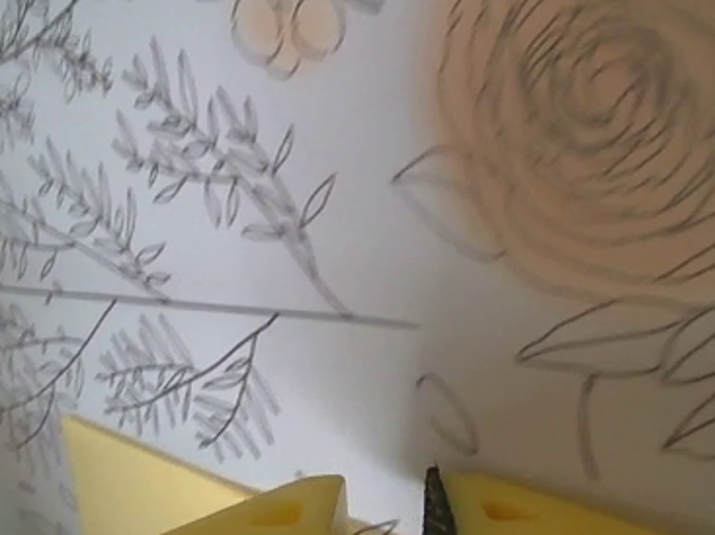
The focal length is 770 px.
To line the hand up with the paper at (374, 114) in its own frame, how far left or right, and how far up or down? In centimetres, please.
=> left 0.2, then up 4.4
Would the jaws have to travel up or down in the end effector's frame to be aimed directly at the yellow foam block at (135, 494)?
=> down
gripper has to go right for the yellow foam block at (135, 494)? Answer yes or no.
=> No
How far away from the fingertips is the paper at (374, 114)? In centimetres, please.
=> 4.8
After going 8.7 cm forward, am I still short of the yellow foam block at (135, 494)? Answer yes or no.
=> No
